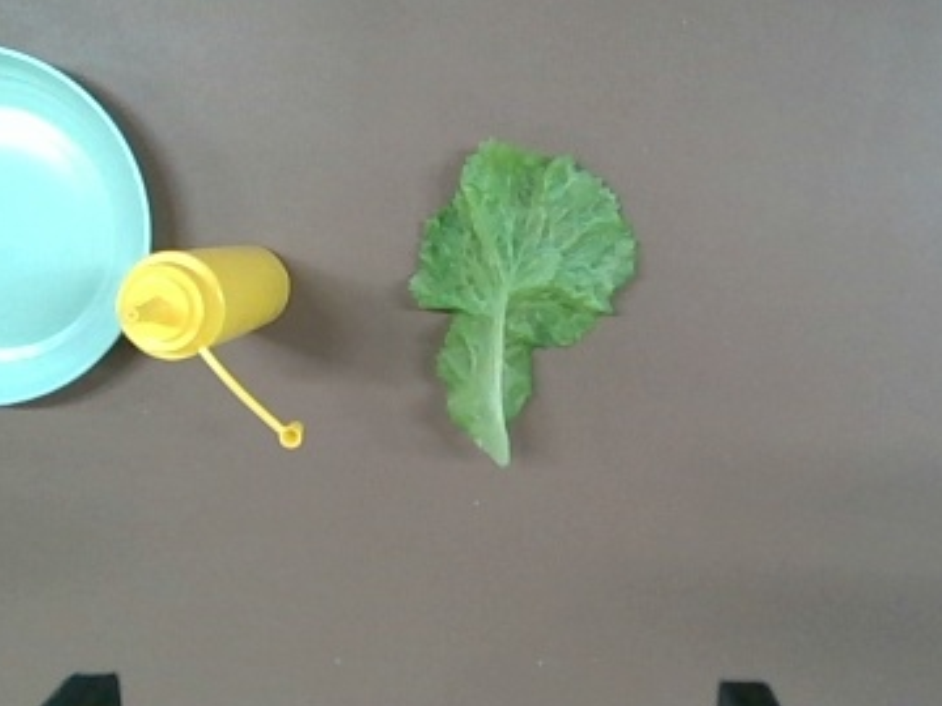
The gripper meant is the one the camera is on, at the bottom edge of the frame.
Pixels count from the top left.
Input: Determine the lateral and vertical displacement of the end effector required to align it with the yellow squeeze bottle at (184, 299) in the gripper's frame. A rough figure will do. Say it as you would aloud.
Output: twelve centimetres to the left, then four centimetres up
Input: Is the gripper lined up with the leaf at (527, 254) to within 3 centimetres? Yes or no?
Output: no
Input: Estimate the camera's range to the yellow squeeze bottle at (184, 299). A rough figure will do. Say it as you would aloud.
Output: forty-three centimetres
